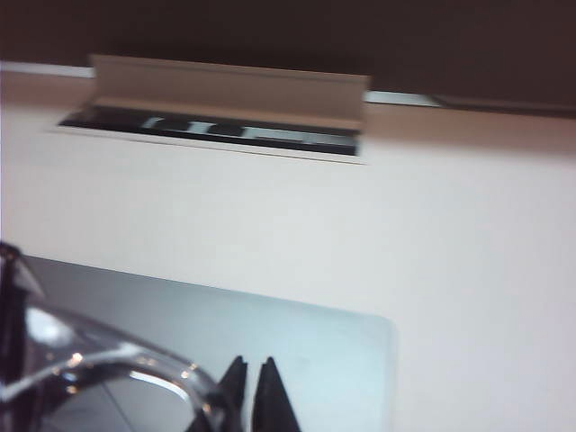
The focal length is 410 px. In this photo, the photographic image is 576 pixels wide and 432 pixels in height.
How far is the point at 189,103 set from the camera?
558 mm

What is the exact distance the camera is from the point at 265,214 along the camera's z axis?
381mm

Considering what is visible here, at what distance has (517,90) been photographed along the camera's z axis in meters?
0.51

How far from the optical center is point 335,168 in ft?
1.44

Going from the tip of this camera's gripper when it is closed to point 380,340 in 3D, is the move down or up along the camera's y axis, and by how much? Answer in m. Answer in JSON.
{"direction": "down", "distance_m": 0.042}

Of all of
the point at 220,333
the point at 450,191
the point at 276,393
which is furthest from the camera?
the point at 450,191

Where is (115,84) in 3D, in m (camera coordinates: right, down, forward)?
(-0.243, -0.179, 0.564)

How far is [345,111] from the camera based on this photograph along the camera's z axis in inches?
20.63

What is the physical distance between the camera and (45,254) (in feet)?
1.12

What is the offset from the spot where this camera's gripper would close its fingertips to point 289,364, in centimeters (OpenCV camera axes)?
(0.7, 5.2, 14.9)

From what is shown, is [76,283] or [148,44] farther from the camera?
[148,44]

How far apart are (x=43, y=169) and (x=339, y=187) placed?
12.33 inches

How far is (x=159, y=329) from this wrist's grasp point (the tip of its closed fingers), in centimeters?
18.7

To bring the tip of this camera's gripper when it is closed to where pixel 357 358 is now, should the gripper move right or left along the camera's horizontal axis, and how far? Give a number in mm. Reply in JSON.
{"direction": "right", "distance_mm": 48}

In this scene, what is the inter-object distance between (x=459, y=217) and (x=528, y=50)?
0.24 m

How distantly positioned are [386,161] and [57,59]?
0.50 m

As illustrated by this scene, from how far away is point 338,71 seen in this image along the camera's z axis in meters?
0.53

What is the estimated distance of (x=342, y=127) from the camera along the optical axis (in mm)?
509

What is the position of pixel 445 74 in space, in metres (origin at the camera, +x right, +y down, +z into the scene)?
(0.186, -0.173, 0.505)

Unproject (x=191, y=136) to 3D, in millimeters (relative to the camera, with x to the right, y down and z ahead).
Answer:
(-123, -94, 493)

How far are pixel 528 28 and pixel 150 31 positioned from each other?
456 mm

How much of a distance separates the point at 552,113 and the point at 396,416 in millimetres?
473

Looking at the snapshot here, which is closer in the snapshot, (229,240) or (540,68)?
(229,240)

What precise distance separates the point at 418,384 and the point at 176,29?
495 millimetres

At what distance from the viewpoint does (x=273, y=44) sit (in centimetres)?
51.9

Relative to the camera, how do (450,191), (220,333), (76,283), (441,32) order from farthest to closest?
(441,32) > (450,191) > (76,283) > (220,333)
